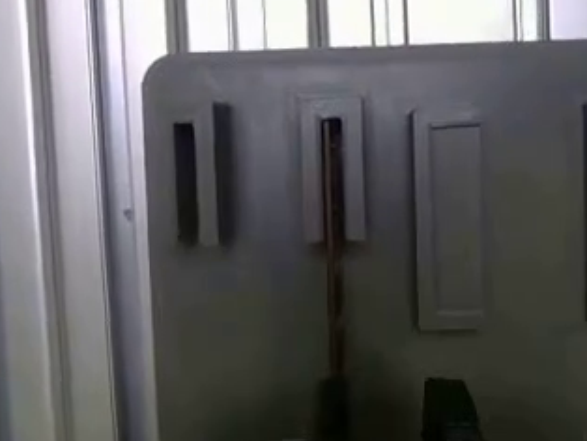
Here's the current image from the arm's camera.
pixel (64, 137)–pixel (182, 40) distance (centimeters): 4.4
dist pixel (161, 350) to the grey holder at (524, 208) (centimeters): 10.6
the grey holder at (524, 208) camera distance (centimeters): 19.5
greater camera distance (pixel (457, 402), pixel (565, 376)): pixel (565, 376)
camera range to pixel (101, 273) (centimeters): 21.5
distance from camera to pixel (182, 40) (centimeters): 20.7
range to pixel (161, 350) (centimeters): 20.7
